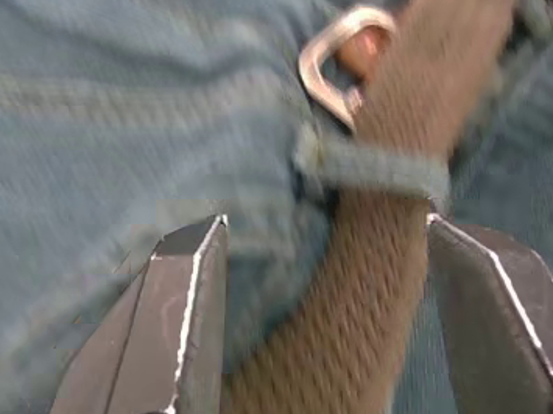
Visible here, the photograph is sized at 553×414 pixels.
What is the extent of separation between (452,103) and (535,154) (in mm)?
41

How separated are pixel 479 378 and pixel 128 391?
43mm

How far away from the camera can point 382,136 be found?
0.540 ft

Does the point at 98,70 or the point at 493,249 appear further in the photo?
the point at 98,70

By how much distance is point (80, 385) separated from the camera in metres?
0.07

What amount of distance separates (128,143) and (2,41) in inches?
2.11

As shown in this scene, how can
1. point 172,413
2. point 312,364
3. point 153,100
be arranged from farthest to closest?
point 153,100 → point 312,364 → point 172,413

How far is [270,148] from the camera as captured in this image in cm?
15.7

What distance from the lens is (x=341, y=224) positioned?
0.493 ft

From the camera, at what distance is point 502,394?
71mm

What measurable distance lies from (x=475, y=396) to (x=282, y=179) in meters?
0.08

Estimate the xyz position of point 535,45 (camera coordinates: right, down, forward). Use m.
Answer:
(0.088, -0.055, 0.207)

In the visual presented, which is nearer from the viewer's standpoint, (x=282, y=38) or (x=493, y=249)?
(x=493, y=249)

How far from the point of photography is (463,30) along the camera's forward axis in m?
0.19

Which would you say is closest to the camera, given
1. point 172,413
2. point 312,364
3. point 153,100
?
point 172,413

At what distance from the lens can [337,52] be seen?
7.45 inches

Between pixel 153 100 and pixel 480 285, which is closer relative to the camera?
pixel 480 285

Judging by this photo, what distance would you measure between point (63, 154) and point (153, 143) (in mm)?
23

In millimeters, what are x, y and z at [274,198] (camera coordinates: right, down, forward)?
(0, -2, 148)

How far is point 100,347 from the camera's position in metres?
0.07

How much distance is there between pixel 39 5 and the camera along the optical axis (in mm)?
186

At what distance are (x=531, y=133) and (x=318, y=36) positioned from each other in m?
0.07

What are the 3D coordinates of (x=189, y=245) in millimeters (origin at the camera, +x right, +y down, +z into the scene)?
(-11, 5, 81)
